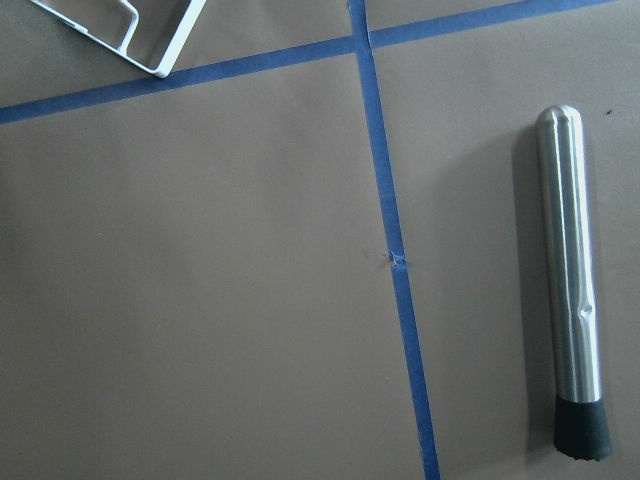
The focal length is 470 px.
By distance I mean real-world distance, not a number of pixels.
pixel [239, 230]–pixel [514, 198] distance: 171 mm.
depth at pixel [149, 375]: 310 mm.
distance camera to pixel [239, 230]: 295 mm.
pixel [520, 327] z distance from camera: 292 mm.
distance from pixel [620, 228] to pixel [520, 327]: 85 mm.
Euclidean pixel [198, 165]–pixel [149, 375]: 143 mm.
